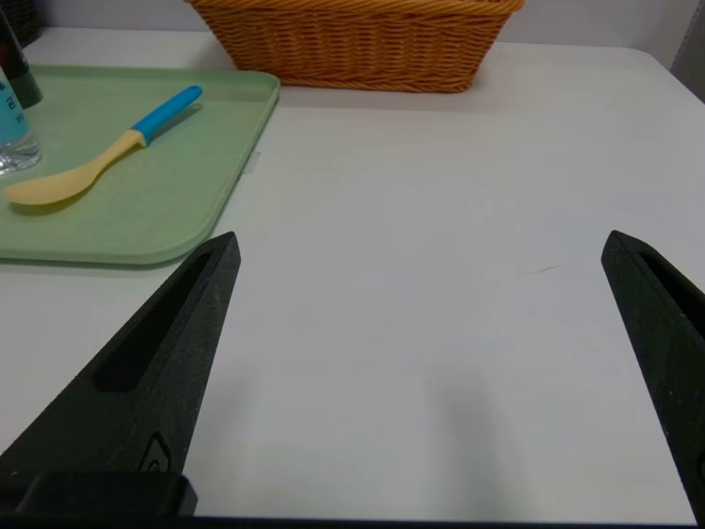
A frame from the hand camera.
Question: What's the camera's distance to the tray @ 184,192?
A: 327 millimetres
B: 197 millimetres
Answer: A

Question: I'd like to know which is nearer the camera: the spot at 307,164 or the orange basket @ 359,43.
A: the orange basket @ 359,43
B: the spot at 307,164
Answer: B

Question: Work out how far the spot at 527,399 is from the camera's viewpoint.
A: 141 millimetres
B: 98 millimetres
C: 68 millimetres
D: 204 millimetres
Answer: D

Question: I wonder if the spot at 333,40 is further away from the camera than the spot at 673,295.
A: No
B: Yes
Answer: B

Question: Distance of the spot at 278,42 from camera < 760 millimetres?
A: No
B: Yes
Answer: B

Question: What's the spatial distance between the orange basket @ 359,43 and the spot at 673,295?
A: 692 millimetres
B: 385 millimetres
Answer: B

